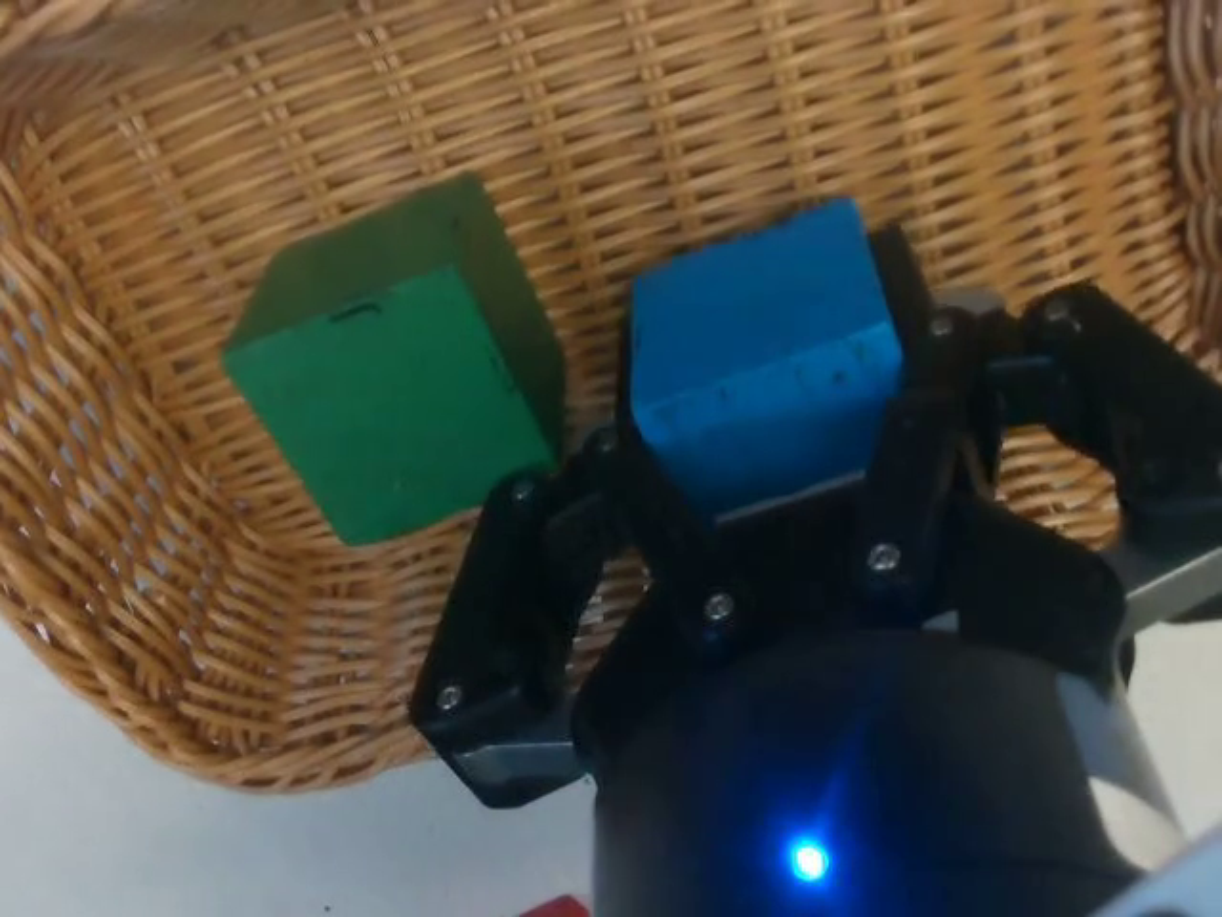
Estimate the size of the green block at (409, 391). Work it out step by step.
Actual size ≈ 6.7 cm
Edges: (332, 231), (465, 506)
Apparent size = sqrt((465 - 332)^2 + (506 - 231)^2) = 305 px
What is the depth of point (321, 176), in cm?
25.0
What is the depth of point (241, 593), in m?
0.30
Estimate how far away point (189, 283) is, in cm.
26.4
